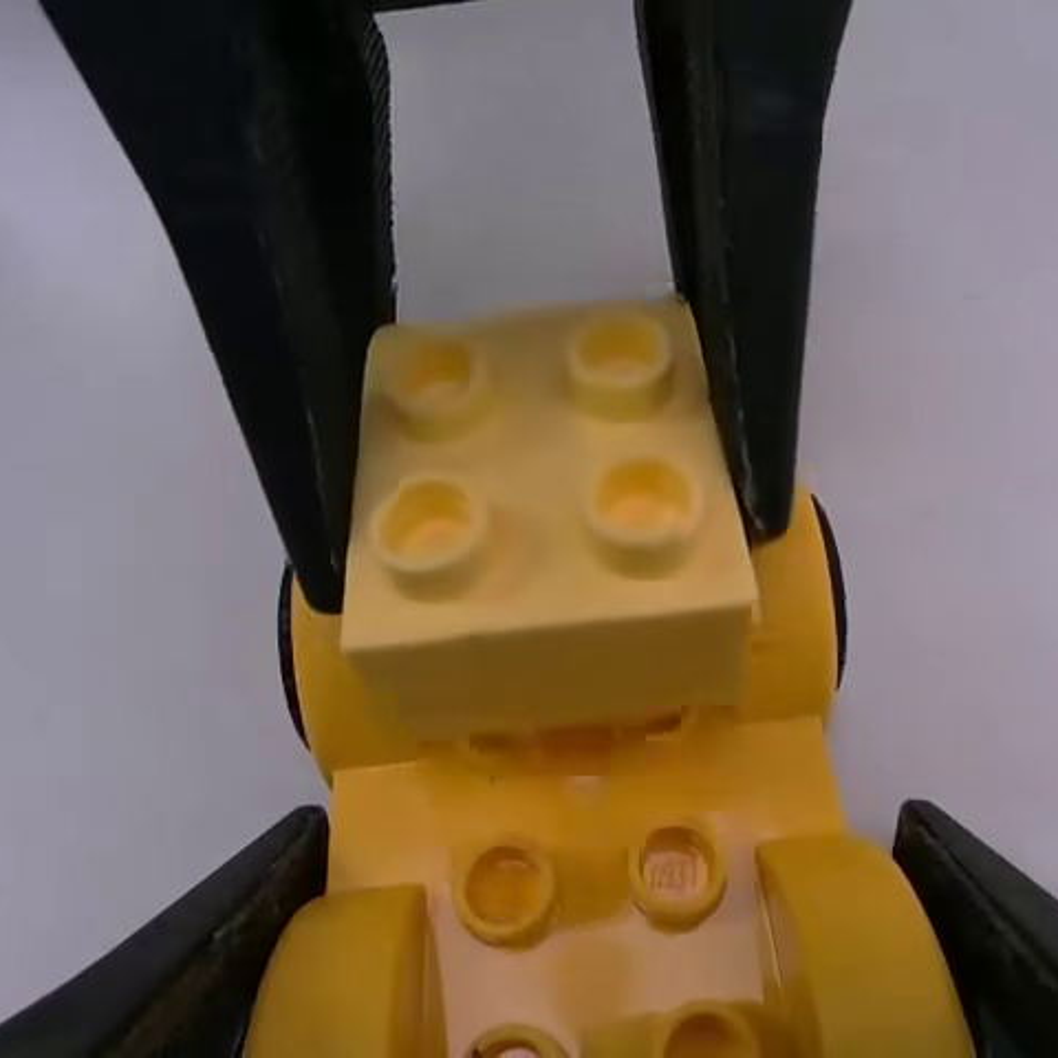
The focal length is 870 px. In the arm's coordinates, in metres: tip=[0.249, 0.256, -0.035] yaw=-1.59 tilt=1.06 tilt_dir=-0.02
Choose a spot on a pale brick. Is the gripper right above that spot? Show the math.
Pale brick: pixel (547, 607)
Where the gripper would land: (619, 856)
Gap right in the picture ~ -0.006 m
Gap up in the picture ~ 0.010 m
Picture right, in the arm's axes = (cos(yaw), sin(yaw)) = (cos(-1.59), sin(-1.59)) = (-0.019, -1.000)
Picture up, in the arm's axes = (-sin(yaw), cos(yaw)) = (1.000, -0.019)
Move = gap right * picture right + gap up * picture up = -0.006 * (-0.019, -1.000) + 0.010 * (1.000, -0.019) = (0.010, 0.006) m
Target = tip + move = (0.249, 0.256) + (0.010, 0.006) = (0.259, 0.262) m
Distance to move = sqrt(0.010**2 + 0.006**2) = 0.012 m
Lined up (within 0.02 m)? 0.012 < 0.02, so yes
